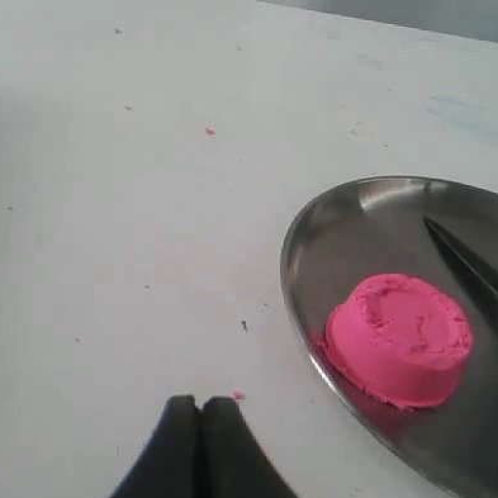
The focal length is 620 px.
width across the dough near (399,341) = 7 centimeters.
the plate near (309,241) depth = 38 centimeters.
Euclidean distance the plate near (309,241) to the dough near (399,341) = 10 centimeters.
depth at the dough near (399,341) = 30 centimeters.
